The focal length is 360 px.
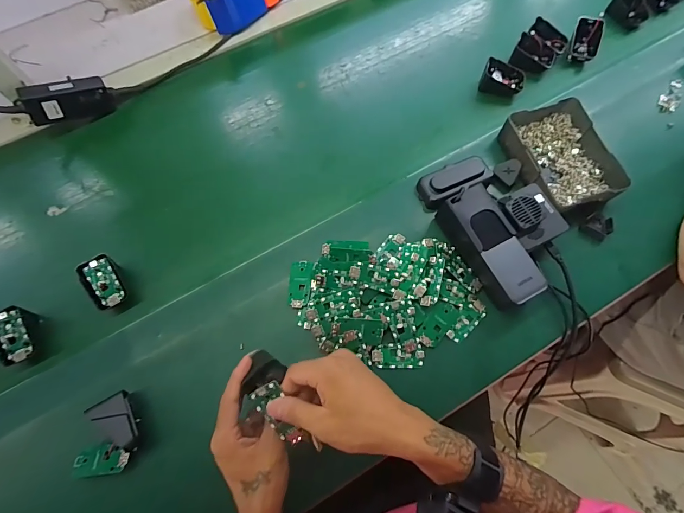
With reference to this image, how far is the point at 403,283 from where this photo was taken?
0.469 m

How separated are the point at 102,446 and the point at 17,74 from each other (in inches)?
21.47

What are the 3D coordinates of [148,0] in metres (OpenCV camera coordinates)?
(-0.383, -0.506, 0.716)

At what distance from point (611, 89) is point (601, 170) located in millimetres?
182

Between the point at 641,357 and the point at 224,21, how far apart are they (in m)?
0.954

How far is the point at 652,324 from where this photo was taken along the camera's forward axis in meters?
0.592

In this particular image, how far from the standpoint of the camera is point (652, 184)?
1.729 feet

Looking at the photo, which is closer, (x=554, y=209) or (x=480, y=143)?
(x=554, y=209)

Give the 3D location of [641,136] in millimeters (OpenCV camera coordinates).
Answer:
(471, -188, 567)

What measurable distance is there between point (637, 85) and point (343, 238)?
1.851 ft

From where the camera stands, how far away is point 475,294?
47.9 cm

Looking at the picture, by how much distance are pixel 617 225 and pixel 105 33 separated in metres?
0.936

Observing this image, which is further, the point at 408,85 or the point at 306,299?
the point at 408,85

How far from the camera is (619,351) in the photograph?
2.185 feet

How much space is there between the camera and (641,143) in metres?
0.560

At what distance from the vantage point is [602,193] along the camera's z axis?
49.6 cm

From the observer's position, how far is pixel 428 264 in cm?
47.3

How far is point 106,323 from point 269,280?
0.216 meters

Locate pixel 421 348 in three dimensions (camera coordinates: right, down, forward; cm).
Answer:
(10.1, 11.6, 45.6)

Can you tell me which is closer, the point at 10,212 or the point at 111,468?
the point at 111,468

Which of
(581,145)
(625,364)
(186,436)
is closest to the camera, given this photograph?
(186,436)

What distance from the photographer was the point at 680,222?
1.671ft

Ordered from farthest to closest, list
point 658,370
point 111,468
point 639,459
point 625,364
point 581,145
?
point 639,459 → point 625,364 → point 658,370 → point 581,145 → point 111,468
